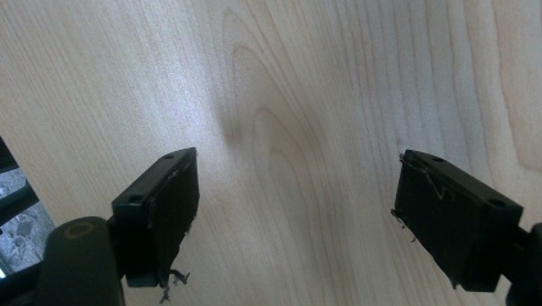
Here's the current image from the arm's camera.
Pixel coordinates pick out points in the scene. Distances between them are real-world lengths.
pixel <147, 13> to pixel <481, 53> dist ... 6.0 inches
pixel <272, 217> depth ... 5.9 inches
Euclidean distance pixel <171, 27> to pixel <455, 251> ... 5.3 inches
real distance pixel <272, 217> to pixel <182, 40> ... 3.8 inches
